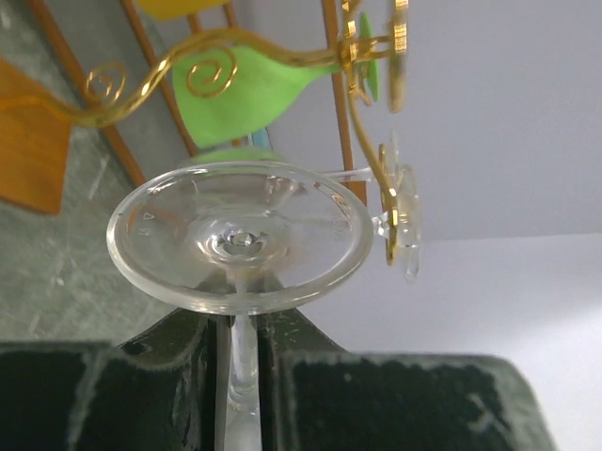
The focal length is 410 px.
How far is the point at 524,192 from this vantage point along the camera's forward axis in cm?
92.1

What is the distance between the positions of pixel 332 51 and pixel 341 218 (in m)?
0.164

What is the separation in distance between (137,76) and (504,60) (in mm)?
576

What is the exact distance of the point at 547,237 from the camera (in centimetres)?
104.2

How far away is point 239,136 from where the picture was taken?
35.8 centimetres

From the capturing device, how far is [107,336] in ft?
1.551

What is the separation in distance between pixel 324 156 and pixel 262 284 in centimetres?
78.5

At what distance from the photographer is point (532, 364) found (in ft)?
2.891

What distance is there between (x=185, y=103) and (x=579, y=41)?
0.632 meters

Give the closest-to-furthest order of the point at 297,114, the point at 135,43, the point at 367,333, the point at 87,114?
1. the point at 87,114
2. the point at 135,43
3. the point at 297,114
4. the point at 367,333

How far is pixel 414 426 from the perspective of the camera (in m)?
0.032

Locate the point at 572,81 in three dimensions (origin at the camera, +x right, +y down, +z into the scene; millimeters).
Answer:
(442, -237, 704)

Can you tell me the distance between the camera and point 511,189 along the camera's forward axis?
0.916 meters

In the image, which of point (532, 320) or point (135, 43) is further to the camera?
point (532, 320)

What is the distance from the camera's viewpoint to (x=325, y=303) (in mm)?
1043

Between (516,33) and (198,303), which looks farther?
(516,33)

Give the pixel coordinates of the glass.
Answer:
(237, 236)

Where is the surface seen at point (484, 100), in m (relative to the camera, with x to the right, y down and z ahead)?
(0.320, -0.220, 0.742)
